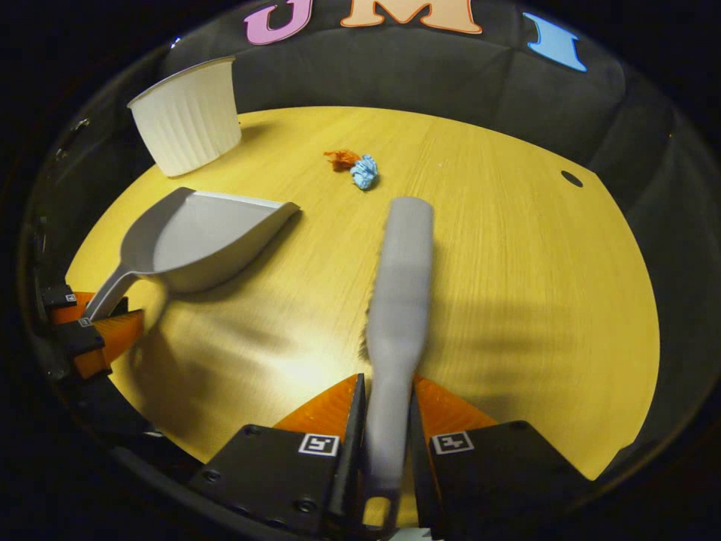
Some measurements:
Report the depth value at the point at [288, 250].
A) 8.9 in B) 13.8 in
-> A)
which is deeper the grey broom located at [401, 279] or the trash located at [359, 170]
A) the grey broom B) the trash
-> B)
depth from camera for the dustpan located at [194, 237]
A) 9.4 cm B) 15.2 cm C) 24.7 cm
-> C)
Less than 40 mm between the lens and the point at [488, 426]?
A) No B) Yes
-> A)
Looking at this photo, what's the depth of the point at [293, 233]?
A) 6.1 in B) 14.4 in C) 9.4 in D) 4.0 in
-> C)
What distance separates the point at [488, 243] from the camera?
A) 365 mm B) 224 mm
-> B)
